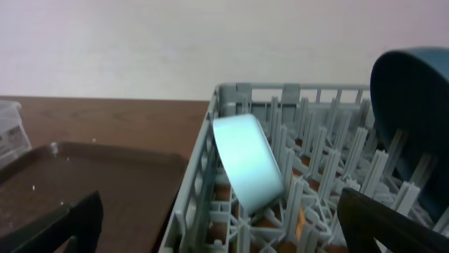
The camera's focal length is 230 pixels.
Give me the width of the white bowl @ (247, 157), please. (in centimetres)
5.2 centimetres
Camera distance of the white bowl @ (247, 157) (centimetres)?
22.5 centimetres
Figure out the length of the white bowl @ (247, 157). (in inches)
4.1 inches
